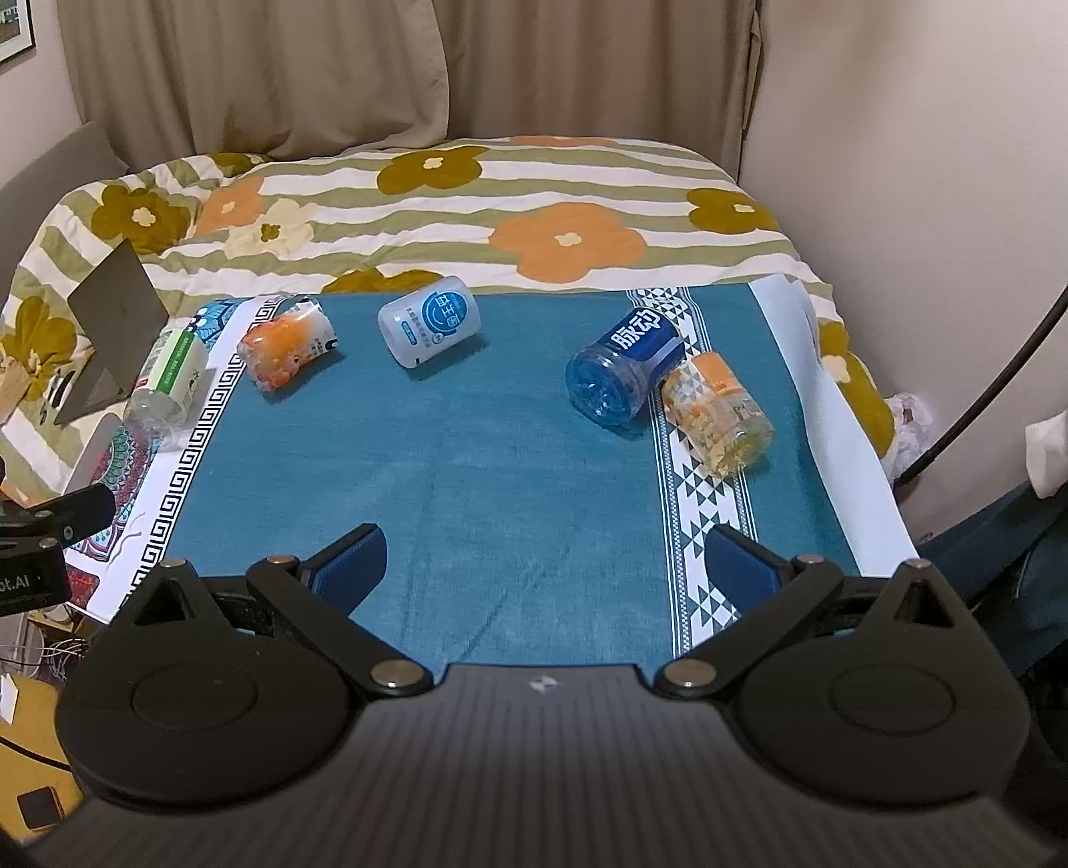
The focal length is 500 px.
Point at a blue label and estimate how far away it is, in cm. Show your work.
Pixel: (442, 308)
Opposite edges: (444, 292), (444, 334)
Size in the image = 334 - 292 = 42 px
Physical size ~ 3.7 cm
Distance = focal length * physical size / size in the image = 500 * 3.7 / 42 = 44.0 cm
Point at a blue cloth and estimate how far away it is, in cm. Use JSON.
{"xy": [520, 517], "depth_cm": 34.7}
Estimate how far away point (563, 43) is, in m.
1.165
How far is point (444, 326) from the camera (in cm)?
41.4
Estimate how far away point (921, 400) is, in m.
0.710
